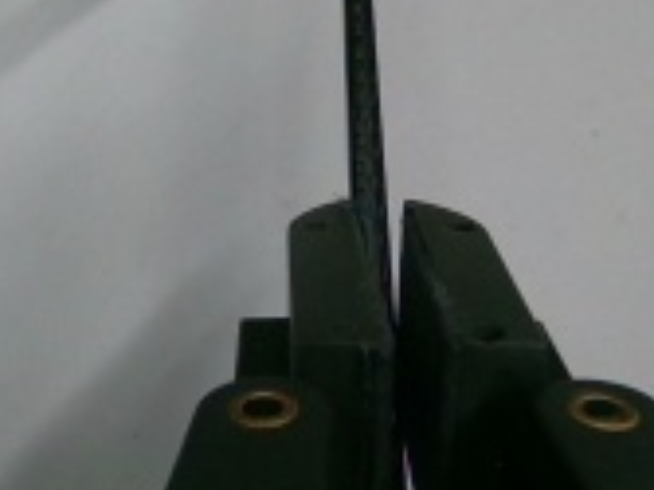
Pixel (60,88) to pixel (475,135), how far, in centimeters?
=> 8.6 cm
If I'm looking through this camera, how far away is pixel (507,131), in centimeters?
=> 18.2 cm
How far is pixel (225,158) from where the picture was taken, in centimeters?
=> 16.5 cm
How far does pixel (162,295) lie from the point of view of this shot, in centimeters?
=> 14.7 cm
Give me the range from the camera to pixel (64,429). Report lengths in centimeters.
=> 13.3 cm
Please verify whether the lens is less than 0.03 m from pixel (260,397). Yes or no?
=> no
